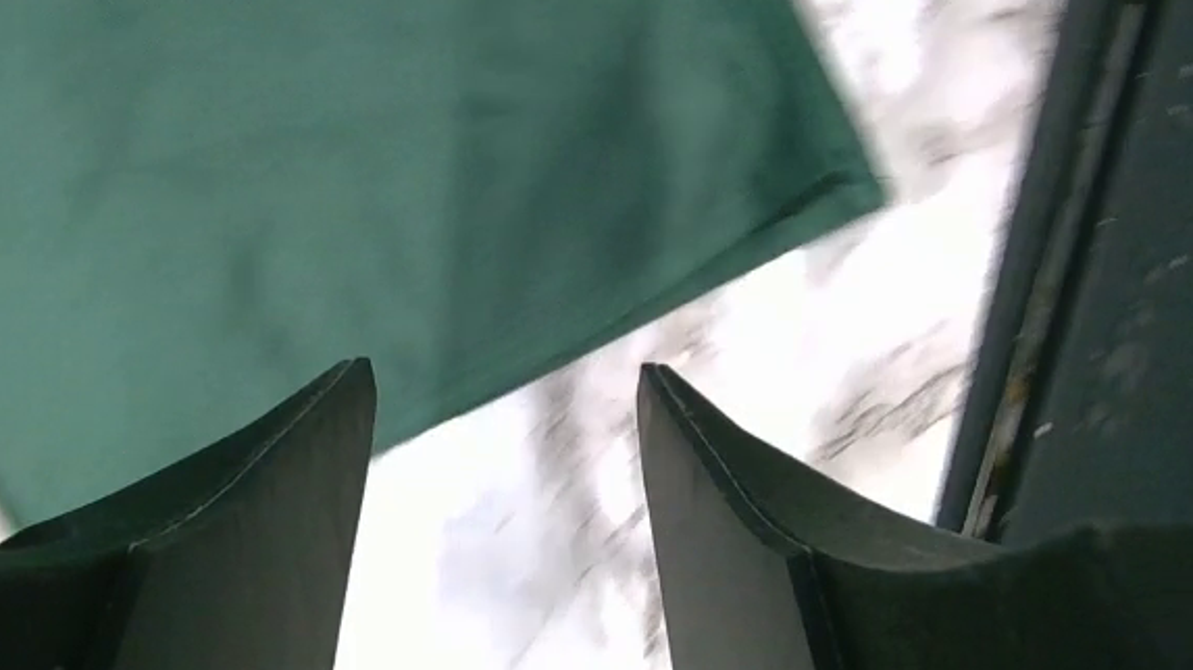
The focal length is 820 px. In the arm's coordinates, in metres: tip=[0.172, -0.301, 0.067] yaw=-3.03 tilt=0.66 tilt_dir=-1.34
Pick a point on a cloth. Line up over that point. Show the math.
Cloth: at (269, 73)
Going straight down, the gripper lands at: (526, 309)
Gap right in the picture ≈ -0.061 m
Gap up in the picture ≈ 0.057 m
Picture right, in the arm's axes = (cos(yaw), sin(yaw)) = (cos(-3.03), sin(-3.03)) = (-0.994, -0.111)
Picture up, in the arm's axes = (-sin(yaw), cos(yaw)) = (0.111, -0.994)
Move = gap right × picture right + gap up × picture up = -0.061 × (-0.994, -0.111) + 0.057 × (0.111, -0.994) = (0.067, -0.050) m
Goal = tip + move = (0.172, -0.301) + (0.067, -0.050) = (0.239, -0.351) m
Length of the move = √(0.067² + (-0.050)²) = 0.084 m
Lined up before the move (within 0.02 m)? 0.084 ≥ 0.02, so no
